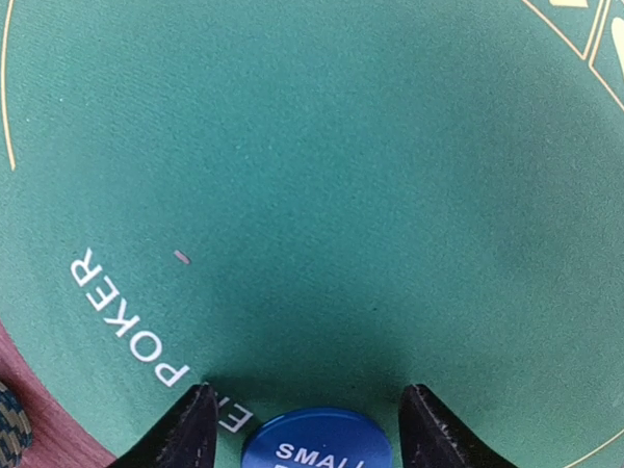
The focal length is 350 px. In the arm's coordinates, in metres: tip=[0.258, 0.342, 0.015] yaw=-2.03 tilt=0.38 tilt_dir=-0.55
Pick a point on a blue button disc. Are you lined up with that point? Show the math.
Blue button disc: at (317, 438)
Going straight down, the gripper lands at: (309, 405)
Offset right in the image: about 0.002 m
Offset up in the image: about -0.011 m
Image right, in the arm's axes = (cos(yaw), sin(yaw)) = (cos(-2.03), sin(-2.03)) = (-0.443, -0.896)
Image up, in the arm's axes = (-sin(yaw), cos(yaw)) = (0.896, -0.443)
Move = offset right * image right + offset up * image up = 0.002 * (-0.443, -0.896) + (-0.011) * (0.896, -0.443) = (-0.011, 0.003) m
Goal = tip + move = (0.258, 0.342) + (-0.011, 0.003) = (0.247, 0.345) m
Distance to move = sqrt((-0.011)^2 + 0.003^2) = 0.011 m
Lined up (within 0.02 m)? 0.011 < 0.02, so yes
